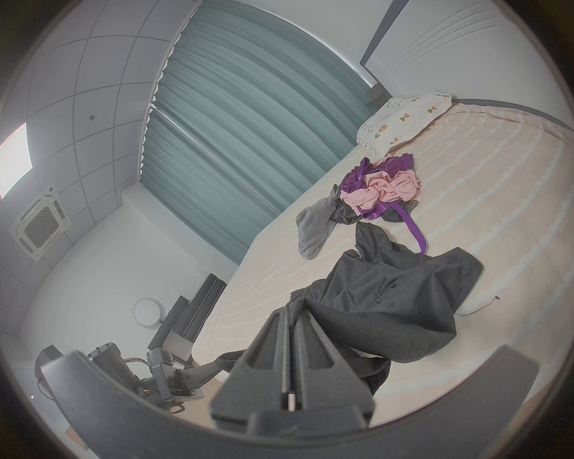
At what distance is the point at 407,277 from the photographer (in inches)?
8.42

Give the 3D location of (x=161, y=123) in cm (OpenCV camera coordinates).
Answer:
(-179.0, -152.4, 155.5)

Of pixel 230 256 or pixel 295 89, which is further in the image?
pixel 230 256

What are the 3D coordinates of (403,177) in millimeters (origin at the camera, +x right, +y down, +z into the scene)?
(309, -138, 336)

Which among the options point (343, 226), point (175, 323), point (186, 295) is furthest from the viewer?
point (186, 295)

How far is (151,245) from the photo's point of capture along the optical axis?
235.9cm

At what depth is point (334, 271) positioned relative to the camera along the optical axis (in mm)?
389

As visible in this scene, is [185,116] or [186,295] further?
[186,295]

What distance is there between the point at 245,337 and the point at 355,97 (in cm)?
191.0

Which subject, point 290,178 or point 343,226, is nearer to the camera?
point 343,226

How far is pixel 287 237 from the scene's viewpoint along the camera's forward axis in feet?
3.056

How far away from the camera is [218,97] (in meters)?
1.292

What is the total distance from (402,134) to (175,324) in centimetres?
317.0

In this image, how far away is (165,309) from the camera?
2060 mm

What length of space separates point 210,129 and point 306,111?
3.726 ft

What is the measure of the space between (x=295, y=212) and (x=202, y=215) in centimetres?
195.0

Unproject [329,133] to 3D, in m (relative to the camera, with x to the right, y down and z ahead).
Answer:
(0.429, -0.942, 1.344)

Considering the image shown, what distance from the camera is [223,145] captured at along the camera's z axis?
5.376ft

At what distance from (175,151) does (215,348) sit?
2.442 m

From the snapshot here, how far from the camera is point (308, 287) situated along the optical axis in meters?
0.450

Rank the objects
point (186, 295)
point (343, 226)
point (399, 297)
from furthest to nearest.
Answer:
point (186, 295)
point (343, 226)
point (399, 297)

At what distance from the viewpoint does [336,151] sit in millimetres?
1426

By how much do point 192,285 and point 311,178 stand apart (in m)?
2.762
